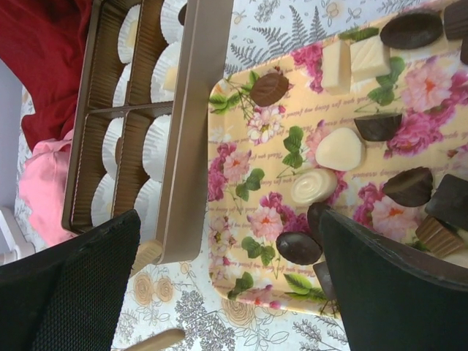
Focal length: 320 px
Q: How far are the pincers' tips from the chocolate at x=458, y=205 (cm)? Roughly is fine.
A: 14
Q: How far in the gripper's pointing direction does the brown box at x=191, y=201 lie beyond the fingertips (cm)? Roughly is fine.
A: 11
